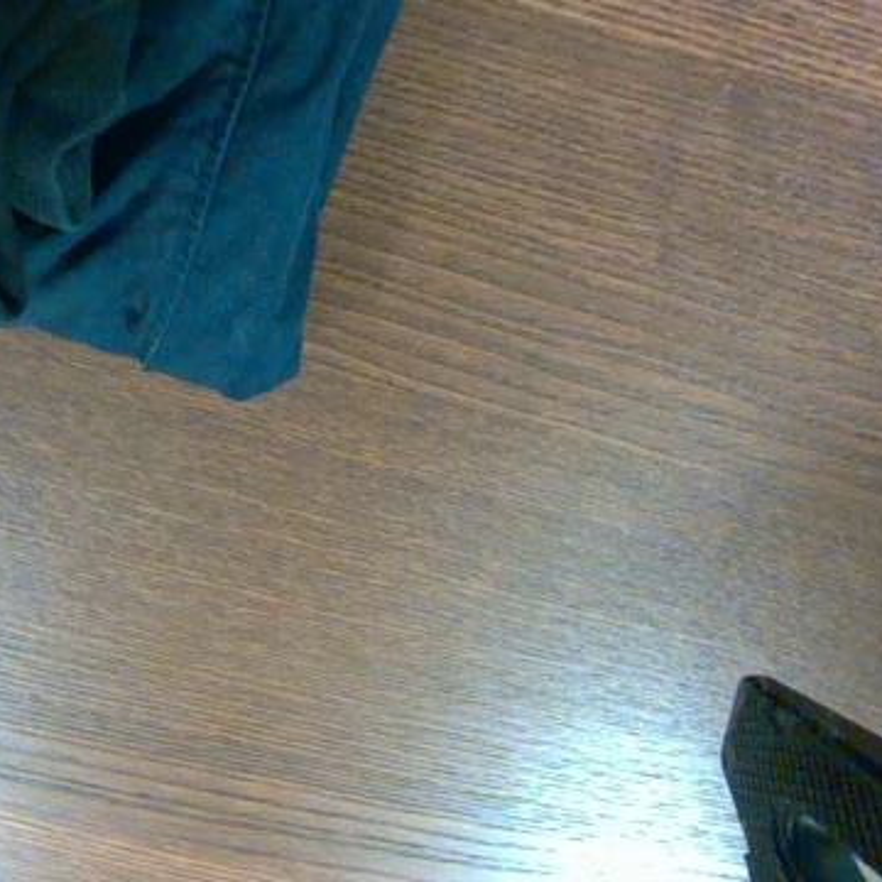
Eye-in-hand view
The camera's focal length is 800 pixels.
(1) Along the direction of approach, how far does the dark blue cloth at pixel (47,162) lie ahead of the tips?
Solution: 0.091 m.
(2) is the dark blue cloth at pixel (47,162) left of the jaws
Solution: Yes.
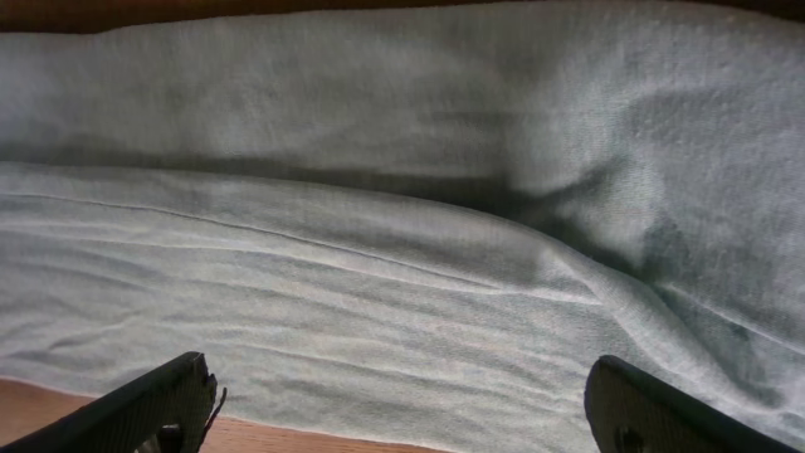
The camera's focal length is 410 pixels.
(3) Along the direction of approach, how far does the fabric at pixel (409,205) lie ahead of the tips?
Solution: 0.056 m.
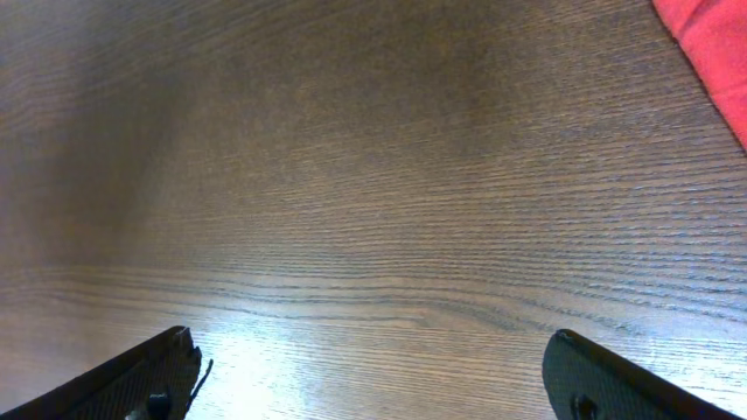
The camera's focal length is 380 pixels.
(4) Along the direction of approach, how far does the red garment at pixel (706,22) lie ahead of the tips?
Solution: 0.078 m.
